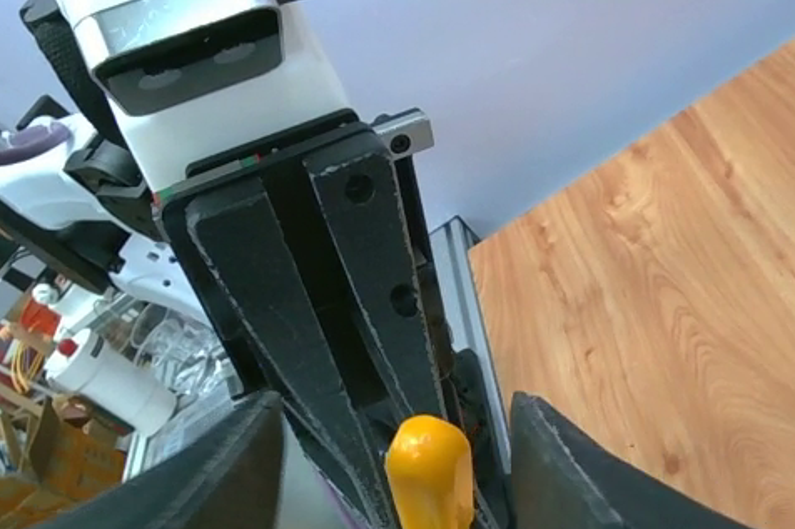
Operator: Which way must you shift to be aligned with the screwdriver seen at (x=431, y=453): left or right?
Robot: I'd say right.
